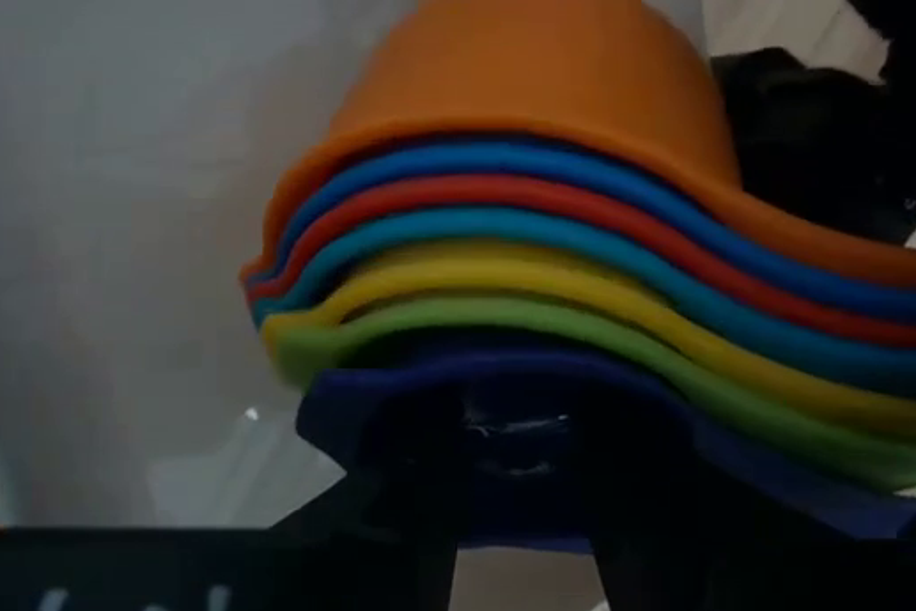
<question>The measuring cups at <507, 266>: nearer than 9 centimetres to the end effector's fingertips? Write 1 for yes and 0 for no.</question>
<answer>1</answer>
